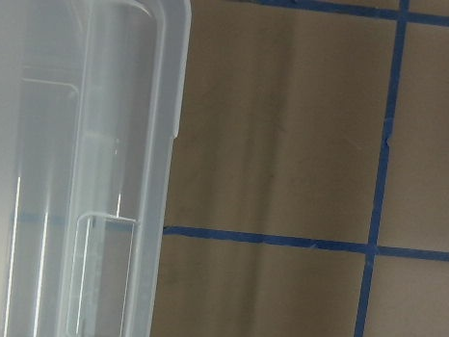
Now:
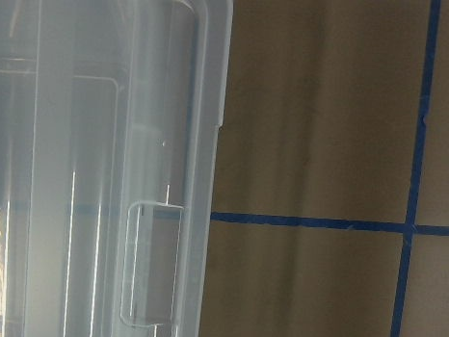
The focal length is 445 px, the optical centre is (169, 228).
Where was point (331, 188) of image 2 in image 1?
[293, 205]
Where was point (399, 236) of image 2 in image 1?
[361, 256]
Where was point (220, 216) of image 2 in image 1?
[182, 230]
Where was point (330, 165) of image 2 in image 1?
[292, 181]
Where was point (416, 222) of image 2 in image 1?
[378, 243]
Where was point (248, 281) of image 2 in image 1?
[204, 298]
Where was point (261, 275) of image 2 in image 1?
[218, 292]
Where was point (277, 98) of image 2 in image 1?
[240, 110]
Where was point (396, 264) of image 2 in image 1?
[357, 285]
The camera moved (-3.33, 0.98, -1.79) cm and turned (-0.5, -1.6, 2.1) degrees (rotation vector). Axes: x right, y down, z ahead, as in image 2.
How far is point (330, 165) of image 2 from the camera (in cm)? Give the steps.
Same point in image 1: (292, 181)
Lens distortion: small
Corrected for the turn = (292, 181) rotated by (0.5, 1.6, -2.1) degrees = (304, 172)
Disparity in x = 304 - 330 = -26 px
Pixels from centre = 304 - 169 = 135 px
Depth = (focal length × move right - pixels from centre × move ahead) / disparity = (445 × (-3.33) - 135 × (-1.79)) / (-26) = (-1481.85 - (-241.65)) / (-26) = -1240.2 / (-26) = 47.7 cm
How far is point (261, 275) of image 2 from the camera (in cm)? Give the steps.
Same point in image 1: (218, 292)
Lens distortion: small
Corrected for the turn = (218, 292) rotated by (0.5, 1.6, -2.1) degrees = (233, 286)
Disparity in x = 233 - 261 = -28 px
Pixels from centre = 233 - 169 = 64 px
Depth = (focal length × move right - pixels from centre × move ahead) / disparity = (445 × (-3.33) - 64 × (-1.79)) / (-28) = (-1481.85 - (-114.56)) / (-28) = -1367.29 / (-28) = 48.8 cm
